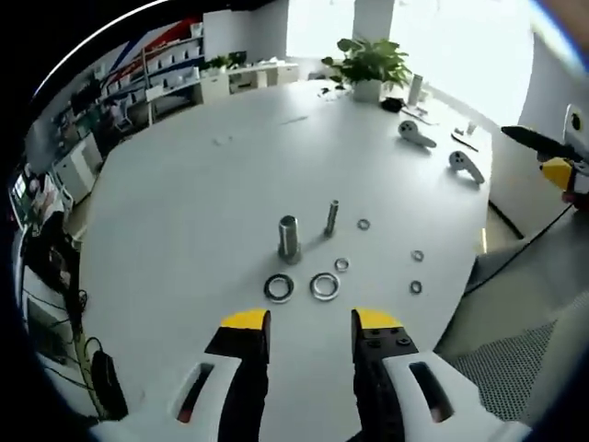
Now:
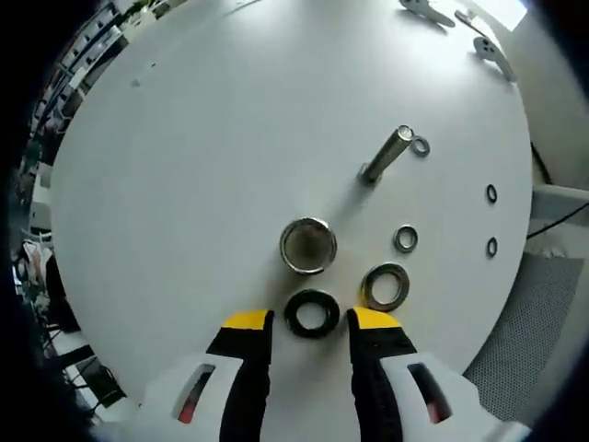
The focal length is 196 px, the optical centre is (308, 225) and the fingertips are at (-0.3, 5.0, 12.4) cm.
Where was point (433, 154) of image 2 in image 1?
[372, 229]
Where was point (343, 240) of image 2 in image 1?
[306, 259]
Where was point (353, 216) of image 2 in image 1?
[314, 249]
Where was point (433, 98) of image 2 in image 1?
[395, 196]
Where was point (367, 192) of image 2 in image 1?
[324, 240]
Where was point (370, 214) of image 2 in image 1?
[324, 250]
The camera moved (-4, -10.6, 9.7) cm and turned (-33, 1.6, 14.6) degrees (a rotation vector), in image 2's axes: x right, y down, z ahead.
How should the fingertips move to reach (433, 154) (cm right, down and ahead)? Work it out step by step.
Match in image 1: (372, 229)
Lens distortion: too large to triangulate
Depth ~ 13.5 cm
Right of the camera ~ 10.7 cm
Down from the camera ~ -6.2 cm
From the fingertips = (right, down, depth) - fingertips = (10.7, -6.2, 13.5) - (-0.3, 5.0, 12.4) = (11.0, -11.2, 1.1) cm
If I closed now, would that point be between the fingertips? no
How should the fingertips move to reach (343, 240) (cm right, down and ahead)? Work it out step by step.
Match in image 1: (306, 259)
Lens distortion: small
Corrected for the turn = (306, 259) rotated by (33, -1.6, -14.6) degrees = (294, 143)
Parallax in y = 143 - 240 = -97 px
Pixels from centre = 143 - 225 = -82 px
Depth = (focal length * move down - pixels from centre * move ahead) / parallax = (196 * (-10.6) - (-82) * 9.7) / (-97) = (-2077.6 - (-795.4)) / (-97) = -1282.2 / (-97) = 13.2 cm
Right of the camera = (x - centre x) * depth / focal length = (343 - 308) * 13.2 / 196 = 2.4 cm
Down from the camera = (y - centre y) * depth / focal length = (240 - 225) * 13.2 / 196 = 1.0 cm
From the fingertips = (right, down, depth) - fingertips = (2.4, 1.0, 13.2) - (-0.3, 5.0, 12.4) = (2.7, -4.0, 0.8) cm
If I closed now, would that point be between the fingertips? no
